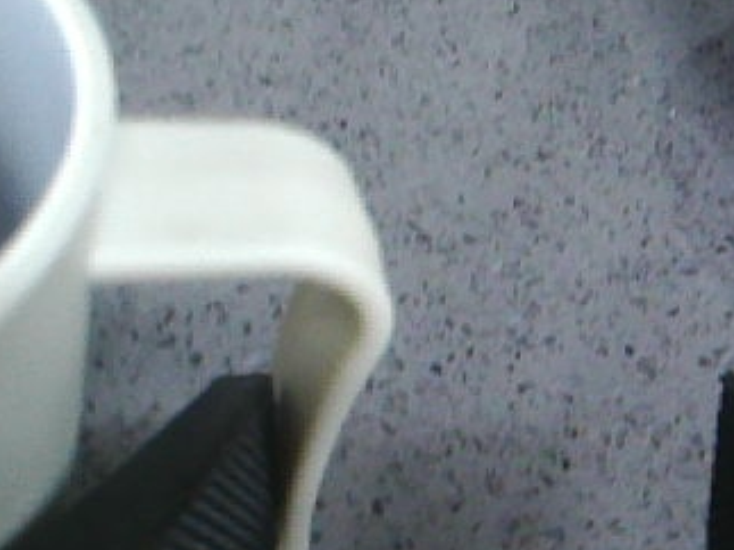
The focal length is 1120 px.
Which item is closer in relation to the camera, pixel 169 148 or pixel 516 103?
pixel 169 148

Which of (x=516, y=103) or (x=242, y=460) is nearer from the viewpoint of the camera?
(x=242, y=460)

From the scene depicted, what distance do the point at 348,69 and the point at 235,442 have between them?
165mm

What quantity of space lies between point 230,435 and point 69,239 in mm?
24

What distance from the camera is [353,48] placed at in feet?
0.853

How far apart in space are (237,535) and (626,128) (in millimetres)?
180

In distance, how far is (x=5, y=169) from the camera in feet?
0.366

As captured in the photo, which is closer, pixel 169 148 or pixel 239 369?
pixel 169 148

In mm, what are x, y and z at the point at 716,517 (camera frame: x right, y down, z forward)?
(36, 25, 114)

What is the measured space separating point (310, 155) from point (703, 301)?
0.135 meters

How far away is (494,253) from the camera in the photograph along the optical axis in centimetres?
22.1

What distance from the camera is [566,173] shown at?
9.54 inches

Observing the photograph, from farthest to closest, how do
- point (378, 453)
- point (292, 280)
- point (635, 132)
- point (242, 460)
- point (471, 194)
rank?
1. point (635, 132)
2. point (471, 194)
3. point (292, 280)
4. point (378, 453)
5. point (242, 460)

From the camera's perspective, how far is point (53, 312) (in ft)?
0.293

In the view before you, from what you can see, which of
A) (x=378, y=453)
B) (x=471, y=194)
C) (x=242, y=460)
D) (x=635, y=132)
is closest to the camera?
(x=242, y=460)

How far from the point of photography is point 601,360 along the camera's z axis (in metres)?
0.207

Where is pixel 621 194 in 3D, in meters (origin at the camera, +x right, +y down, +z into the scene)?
(0.056, -0.017, 0.241)

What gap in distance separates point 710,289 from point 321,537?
9.9 centimetres

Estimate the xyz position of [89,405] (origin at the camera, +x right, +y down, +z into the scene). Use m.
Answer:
(-0.043, 0.020, 0.183)

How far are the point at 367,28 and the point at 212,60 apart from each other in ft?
0.133

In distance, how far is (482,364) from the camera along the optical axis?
20.2 centimetres

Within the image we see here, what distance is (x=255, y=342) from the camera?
19.7 centimetres

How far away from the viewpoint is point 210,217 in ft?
0.322
